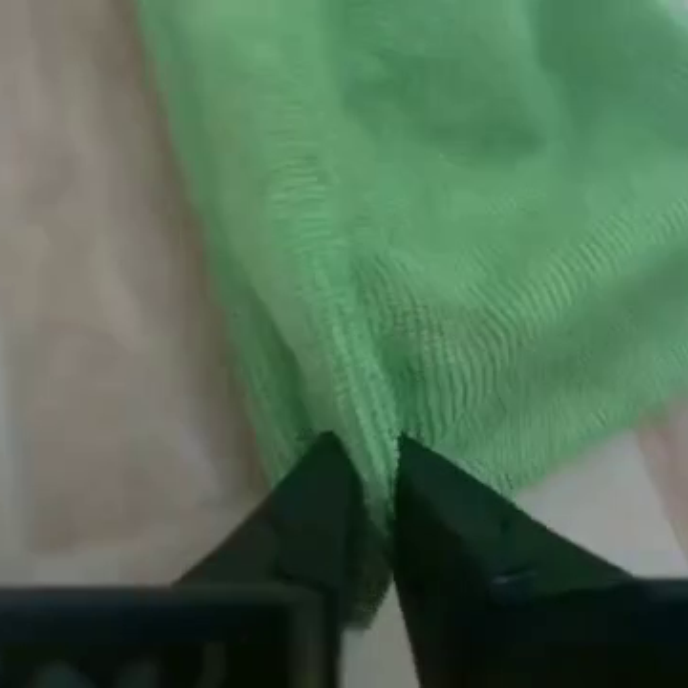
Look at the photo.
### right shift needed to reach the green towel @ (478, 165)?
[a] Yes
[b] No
a

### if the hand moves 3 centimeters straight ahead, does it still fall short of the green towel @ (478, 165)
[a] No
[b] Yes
b

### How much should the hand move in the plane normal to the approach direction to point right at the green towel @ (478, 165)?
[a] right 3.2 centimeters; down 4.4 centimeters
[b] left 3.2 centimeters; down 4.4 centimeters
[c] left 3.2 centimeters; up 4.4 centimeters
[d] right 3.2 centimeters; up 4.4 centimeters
d

